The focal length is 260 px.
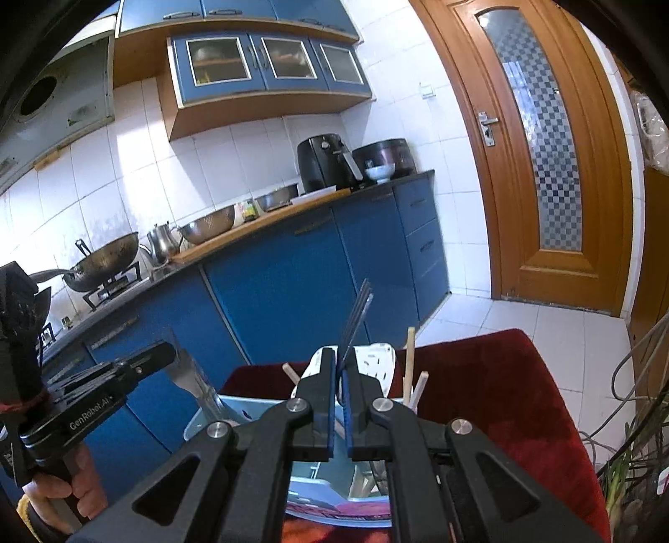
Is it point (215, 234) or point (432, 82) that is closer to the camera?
point (215, 234)

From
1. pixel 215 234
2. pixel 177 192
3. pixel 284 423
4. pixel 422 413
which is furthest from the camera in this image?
pixel 177 192

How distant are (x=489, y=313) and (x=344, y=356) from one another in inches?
56.54

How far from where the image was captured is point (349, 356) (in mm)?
118

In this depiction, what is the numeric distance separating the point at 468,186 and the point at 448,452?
143.3cm

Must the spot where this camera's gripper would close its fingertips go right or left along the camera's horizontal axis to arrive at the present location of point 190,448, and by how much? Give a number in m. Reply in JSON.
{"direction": "left", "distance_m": 0.044}

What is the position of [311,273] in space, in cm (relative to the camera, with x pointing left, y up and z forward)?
(7.7, 5.5, 82.8)

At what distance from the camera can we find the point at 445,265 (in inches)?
59.24

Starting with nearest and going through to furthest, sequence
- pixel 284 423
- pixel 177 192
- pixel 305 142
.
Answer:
pixel 284 423
pixel 177 192
pixel 305 142

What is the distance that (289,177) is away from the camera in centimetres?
128.4

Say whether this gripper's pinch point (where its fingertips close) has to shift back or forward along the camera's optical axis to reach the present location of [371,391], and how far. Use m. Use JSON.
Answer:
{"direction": "back", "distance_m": 0.037}

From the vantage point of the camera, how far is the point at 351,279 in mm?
951

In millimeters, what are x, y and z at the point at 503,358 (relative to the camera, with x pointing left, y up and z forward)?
(-251, -102, 316)

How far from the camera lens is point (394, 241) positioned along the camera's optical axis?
110.8 cm

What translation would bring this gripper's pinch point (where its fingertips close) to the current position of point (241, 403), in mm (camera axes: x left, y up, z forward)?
(90, -69, 84)

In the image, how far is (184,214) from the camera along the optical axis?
0.955 m

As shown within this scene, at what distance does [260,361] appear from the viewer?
0.732m

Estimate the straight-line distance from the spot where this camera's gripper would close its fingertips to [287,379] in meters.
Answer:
0.346

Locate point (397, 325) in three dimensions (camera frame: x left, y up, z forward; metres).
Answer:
(-0.297, -0.166, 1.200)

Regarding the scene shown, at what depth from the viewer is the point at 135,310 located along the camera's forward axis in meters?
0.478

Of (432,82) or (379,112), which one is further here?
(379,112)

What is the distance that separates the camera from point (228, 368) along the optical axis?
66.4 centimetres

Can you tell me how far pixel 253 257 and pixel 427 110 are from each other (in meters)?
1.213

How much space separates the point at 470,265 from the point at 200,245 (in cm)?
140.7

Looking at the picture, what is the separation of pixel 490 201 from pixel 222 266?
1271 mm

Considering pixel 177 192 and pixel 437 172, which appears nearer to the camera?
pixel 177 192

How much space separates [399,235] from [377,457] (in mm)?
1138
